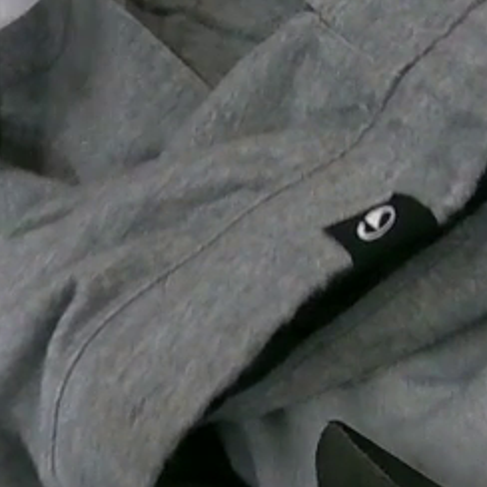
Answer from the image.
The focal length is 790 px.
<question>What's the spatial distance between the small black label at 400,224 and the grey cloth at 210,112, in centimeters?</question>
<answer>7 centimeters</answer>
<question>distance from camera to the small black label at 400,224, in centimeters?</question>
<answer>15 centimeters</answer>
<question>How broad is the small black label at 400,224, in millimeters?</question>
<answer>12 millimeters</answer>
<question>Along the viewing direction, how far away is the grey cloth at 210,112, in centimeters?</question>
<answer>20 centimeters</answer>
